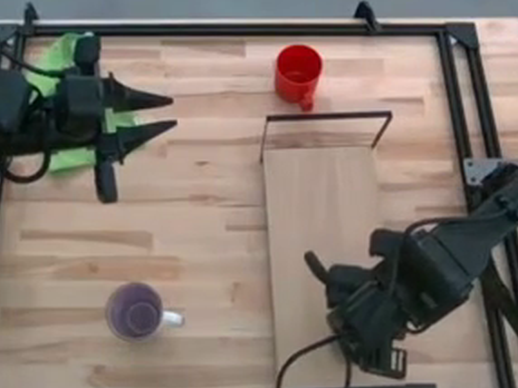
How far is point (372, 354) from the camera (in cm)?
69.0
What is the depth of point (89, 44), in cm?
64.7
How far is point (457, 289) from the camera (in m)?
0.558
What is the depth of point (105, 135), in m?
0.620
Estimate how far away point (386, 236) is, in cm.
76.7
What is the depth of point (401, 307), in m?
0.602
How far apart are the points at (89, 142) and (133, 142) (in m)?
0.051
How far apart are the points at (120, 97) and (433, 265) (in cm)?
37.0
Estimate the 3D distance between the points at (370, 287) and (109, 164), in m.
0.312
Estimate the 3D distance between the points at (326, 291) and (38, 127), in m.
0.399
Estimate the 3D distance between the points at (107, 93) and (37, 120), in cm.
8.2
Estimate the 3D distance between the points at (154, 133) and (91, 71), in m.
0.102
